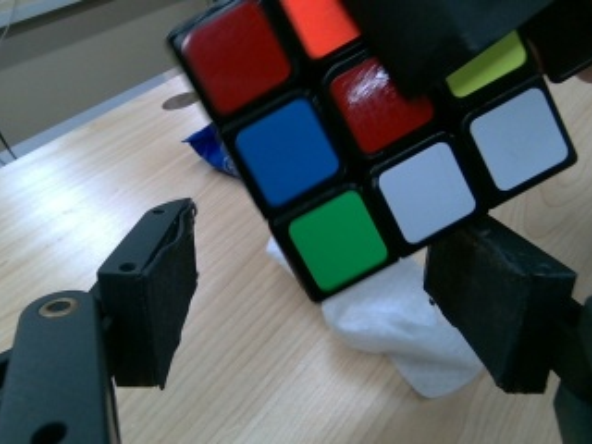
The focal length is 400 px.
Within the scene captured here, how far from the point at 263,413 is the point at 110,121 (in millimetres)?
410

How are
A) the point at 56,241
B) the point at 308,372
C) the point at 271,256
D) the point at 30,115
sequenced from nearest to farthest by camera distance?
1. the point at 308,372
2. the point at 271,256
3. the point at 56,241
4. the point at 30,115

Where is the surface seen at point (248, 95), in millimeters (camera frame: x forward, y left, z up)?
(72, 9, 23)

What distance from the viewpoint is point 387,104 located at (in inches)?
2.97

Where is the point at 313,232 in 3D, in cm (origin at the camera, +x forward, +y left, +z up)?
(8.1, -0.3, -0.2)

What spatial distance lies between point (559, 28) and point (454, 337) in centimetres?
11.9

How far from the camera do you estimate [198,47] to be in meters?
0.067

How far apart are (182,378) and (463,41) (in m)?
0.178

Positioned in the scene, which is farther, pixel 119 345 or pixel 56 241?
pixel 56 241

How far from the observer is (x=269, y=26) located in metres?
0.069

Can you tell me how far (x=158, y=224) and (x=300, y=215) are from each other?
33 mm

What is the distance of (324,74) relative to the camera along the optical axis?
0.073m

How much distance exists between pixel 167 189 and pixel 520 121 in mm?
281

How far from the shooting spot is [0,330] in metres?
0.227

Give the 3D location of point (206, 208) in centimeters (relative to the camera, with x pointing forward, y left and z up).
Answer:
(29.0, 6.6, 1.0)

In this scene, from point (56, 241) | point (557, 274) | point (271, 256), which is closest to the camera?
point (557, 274)

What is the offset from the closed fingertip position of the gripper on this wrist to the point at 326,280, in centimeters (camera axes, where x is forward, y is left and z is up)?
(-2.8, -0.3, -1.0)

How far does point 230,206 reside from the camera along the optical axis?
287 millimetres

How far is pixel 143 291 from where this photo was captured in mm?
70

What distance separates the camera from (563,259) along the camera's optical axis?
204 millimetres

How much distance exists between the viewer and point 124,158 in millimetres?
376

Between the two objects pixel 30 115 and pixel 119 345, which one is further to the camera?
pixel 30 115

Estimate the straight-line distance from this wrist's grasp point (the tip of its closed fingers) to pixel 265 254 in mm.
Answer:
133

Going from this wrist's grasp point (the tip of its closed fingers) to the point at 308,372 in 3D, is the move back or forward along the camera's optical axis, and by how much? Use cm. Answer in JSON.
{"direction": "forward", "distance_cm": 6.7}

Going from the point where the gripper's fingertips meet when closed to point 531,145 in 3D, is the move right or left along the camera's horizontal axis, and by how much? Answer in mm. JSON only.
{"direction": "right", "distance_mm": 43}

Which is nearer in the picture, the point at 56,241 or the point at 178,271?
the point at 178,271

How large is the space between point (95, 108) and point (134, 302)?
1.658 m
